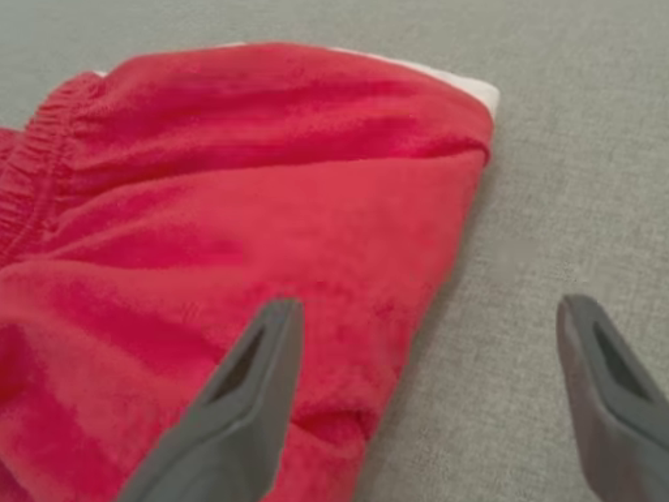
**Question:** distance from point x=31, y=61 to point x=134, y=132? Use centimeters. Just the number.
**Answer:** 19.5

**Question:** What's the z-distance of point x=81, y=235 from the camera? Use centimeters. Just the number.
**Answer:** 18.6

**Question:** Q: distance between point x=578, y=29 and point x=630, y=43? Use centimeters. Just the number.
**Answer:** 2.6

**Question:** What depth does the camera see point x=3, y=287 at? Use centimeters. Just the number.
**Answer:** 16.0

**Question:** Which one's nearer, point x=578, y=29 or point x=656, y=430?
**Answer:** point x=656, y=430

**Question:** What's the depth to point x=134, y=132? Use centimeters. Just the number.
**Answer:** 19.5

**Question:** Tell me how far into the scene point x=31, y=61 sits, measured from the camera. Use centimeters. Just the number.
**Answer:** 35.3

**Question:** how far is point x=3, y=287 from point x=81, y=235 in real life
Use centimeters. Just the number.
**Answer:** 3.0

